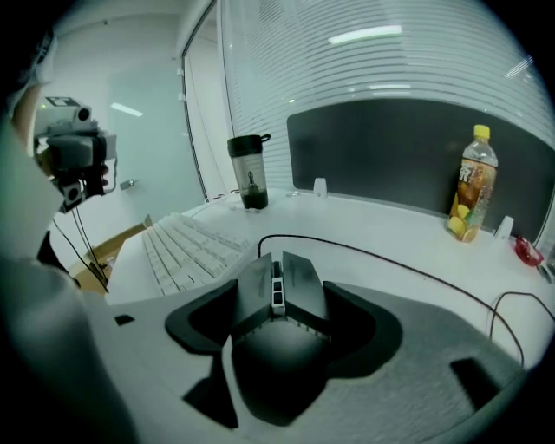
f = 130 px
Q1. How far would I have to move to get from the surface at (337, 204) to the surface at (309, 199) in a straight line? A rough figure will do.
A1. 87 mm

Q2. Please report the distance between the lens and the surface at (166, 179). A rough figure will do.
A2. 1115 mm

Q3. What distance separates the surface at (328, 157) from the surface at (166, 179)? A rough figure will do.
A3. 1574 mm

Q4. Does the surface at (309, 199) or the surface at (395, 227) sit farther from the camera?
A4. the surface at (309, 199)

